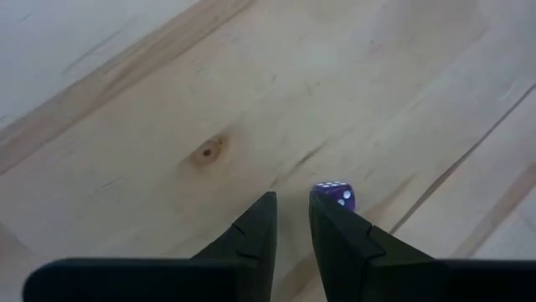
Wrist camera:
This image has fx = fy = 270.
(1) Which way is the tiny purple die, left or right of the gripper jaws?
A) left B) right
Solution: B
(2) How far is the tiny purple die beyond where the jaws currently end, along the gripper axis, in mm?
Solution: 9 millimetres
